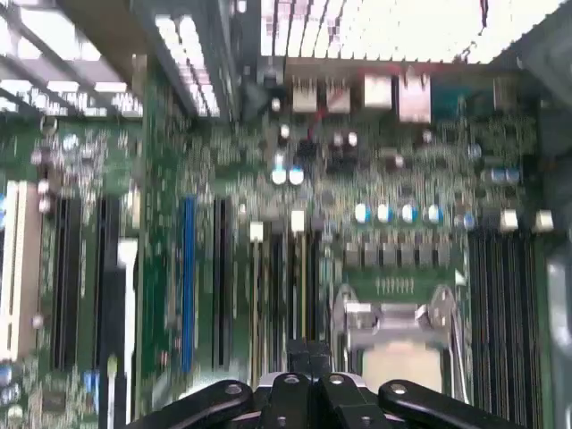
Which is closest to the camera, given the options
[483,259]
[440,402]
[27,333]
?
[440,402]

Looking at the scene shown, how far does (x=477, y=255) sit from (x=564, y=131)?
8.3 centimetres

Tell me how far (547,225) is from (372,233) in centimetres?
10.5

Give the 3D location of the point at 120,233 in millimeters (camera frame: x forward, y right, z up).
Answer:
(192, -90, -8)

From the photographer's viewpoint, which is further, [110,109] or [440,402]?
[110,109]

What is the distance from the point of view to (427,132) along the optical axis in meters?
0.206

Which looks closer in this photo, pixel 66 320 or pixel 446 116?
pixel 66 320

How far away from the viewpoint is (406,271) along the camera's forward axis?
19.7 cm

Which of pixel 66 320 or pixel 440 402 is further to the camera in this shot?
pixel 66 320

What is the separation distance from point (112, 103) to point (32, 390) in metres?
0.156

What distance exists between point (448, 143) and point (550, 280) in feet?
0.324

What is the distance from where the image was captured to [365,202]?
0.199 metres

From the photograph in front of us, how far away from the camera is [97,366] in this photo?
0.600ft

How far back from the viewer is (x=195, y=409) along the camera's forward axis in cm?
9.2

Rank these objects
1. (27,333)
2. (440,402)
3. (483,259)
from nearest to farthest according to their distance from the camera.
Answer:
(440,402)
(27,333)
(483,259)

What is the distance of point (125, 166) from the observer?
0.193 m

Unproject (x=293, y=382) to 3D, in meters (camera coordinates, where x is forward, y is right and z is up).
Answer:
(0.111, 0.003, -0.051)

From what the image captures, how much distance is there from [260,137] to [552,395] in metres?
0.218

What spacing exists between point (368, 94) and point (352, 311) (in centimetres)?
11.8

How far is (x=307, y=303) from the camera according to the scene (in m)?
0.192

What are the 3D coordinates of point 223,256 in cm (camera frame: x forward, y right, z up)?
(19.2, -3.3, -2.0)

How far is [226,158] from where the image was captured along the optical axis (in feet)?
0.645

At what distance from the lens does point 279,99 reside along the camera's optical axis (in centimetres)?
20.1
